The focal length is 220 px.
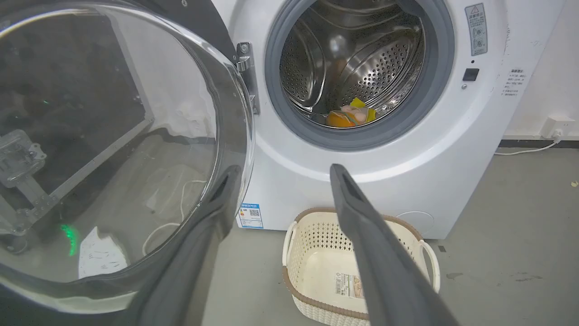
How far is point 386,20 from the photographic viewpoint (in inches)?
24.66

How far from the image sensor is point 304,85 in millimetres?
806

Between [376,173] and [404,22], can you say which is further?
[404,22]

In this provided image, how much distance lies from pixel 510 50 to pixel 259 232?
0.72m

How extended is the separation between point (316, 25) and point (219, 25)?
474 mm

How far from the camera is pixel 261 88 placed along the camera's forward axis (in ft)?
1.47

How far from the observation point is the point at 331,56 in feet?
2.44

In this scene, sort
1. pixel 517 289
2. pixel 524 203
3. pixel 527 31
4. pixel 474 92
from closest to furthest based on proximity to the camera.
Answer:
1. pixel 527 31
2. pixel 474 92
3. pixel 517 289
4. pixel 524 203

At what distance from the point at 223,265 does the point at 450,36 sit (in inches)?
28.96

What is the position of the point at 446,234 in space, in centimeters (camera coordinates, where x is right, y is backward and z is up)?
(44.1, -60.4, -21.4)

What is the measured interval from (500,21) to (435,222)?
18.28 inches

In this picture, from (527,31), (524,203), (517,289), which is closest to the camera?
(527,31)

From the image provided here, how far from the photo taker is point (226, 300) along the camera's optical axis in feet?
1.80

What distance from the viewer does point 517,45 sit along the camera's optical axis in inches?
13.02

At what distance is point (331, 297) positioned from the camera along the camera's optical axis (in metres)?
0.54

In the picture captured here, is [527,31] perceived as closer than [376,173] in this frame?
Yes

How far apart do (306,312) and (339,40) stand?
0.76 meters

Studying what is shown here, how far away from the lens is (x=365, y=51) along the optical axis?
71.0cm

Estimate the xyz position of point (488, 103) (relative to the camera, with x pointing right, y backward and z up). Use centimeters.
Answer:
(36.6, -38.9, 10.0)

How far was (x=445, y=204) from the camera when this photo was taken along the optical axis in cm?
53.8

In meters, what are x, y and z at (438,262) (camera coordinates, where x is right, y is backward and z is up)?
(0.416, -0.595, -0.288)

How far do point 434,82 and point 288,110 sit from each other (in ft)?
0.92
